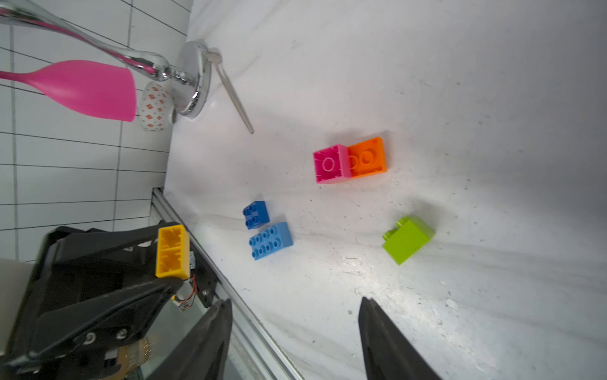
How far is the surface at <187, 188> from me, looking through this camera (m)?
Approximately 0.499 m.

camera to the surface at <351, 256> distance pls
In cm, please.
Approximately 23.0 cm.

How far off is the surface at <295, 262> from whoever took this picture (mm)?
Approximately 281 mm.

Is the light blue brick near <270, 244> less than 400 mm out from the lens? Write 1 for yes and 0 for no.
1

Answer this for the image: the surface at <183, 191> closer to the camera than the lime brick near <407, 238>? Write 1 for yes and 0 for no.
0

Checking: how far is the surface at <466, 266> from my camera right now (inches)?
Approximately 6.5 in.

